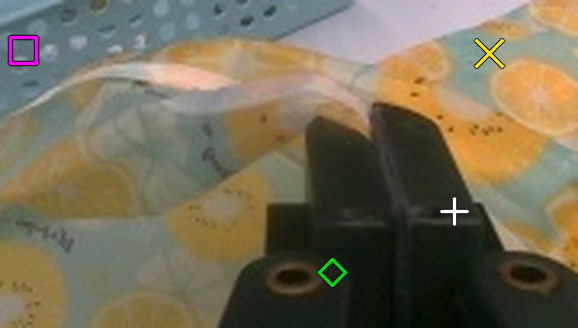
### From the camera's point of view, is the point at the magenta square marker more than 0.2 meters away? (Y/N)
Y

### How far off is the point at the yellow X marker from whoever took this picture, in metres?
0.371

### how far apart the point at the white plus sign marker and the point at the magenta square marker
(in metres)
0.290

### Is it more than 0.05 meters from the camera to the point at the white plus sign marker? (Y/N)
Y

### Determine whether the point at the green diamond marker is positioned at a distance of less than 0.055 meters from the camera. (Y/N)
N

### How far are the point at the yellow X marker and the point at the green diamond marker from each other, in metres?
0.322

